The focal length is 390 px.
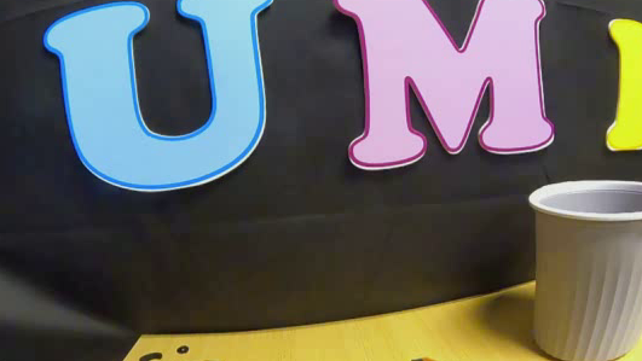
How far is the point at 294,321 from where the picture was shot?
0.52 metres

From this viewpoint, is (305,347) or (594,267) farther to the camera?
(305,347)

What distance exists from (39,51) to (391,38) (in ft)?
1.39

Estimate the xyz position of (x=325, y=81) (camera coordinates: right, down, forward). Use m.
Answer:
(0.006, -0.128, 0.426)

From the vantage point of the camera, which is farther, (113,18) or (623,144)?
(623,144)

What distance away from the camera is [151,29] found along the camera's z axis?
372 mm

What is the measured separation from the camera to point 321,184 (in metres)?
0.46

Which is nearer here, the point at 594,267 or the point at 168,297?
the point at 594,267

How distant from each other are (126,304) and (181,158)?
25.4 centimetres

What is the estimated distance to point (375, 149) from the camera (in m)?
0.46

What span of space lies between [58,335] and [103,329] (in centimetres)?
8.0

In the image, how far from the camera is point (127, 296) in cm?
45.7

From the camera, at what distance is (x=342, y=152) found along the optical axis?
454 mm

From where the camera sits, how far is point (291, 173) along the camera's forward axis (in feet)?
1.48

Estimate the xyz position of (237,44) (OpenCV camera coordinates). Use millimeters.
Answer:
(-90, -171, 392)

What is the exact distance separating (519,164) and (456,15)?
24.9cm

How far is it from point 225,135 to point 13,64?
0.30 m

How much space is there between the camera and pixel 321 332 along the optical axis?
20.80 inches

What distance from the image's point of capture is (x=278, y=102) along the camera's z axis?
1.389 feet

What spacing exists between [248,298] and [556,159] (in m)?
0.50

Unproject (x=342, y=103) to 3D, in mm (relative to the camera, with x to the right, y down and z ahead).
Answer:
(25, -101, 437)
